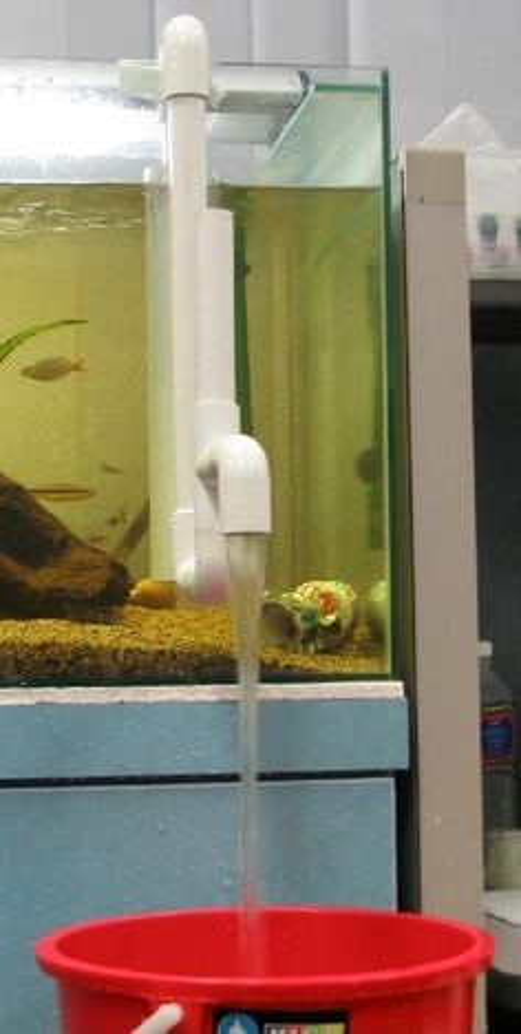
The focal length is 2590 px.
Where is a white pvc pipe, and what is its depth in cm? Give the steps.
Location: (182, 241)
Endpoints: (177, 573), (186, 16)
Apparent size = √((186 - 177)² + (573 - 16)²) = 557 px
True size ≈ 43.5 cm
Depth = focal length · true size / apparent size = 2590 · 43.5 / 557 = 202.3 cm
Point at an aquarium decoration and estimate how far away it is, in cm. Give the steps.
Location: (310, 617)
Endpoints: (263, 624), (358, 610)
Apparent size = √((358 - 263)² + (624 - 610)²) = 96 px
True size ≈ 7.7 cm
Depth = focal length · true size / apparent size = 2590 · 7.7 / 96 = 207.7 cm
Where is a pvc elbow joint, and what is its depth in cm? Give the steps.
Location: (239, 484)
Endpoints: (226, 436), (250, 531)
Apparent size = √((250 - 226)² + (531 - 436)²) = 98 px
True size ≈ 6.8 cm
Depth = focal length · true size / apparent size = 2590 · 6.8 / 98 = 179.7 cm
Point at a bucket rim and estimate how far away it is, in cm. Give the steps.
Location: (261, 982)
Endpoints: (40, 964), (491, 959)
Apparent size = √((491 - 40)² + (964 - 959)²) = 451 px
True size ≈ 28.2 cm
Depth = focal length · true size / apparent size = 2590 · 28.2 / 451 = 161.9 cm
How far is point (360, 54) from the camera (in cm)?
284.8
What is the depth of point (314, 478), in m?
2.15
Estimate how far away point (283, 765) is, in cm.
202.2
